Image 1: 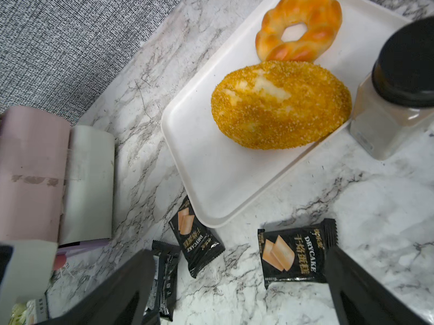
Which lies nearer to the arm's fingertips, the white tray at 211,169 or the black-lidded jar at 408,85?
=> Looks like the black-lidded jar.
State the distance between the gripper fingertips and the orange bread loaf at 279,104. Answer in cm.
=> Around 13.6 cm to the orange bread loaf at 279,104.
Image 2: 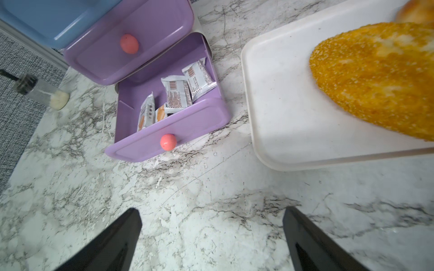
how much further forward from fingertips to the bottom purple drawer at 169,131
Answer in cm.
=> 13.1 cm in the pointing direction.
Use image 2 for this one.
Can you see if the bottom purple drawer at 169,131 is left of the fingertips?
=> yes
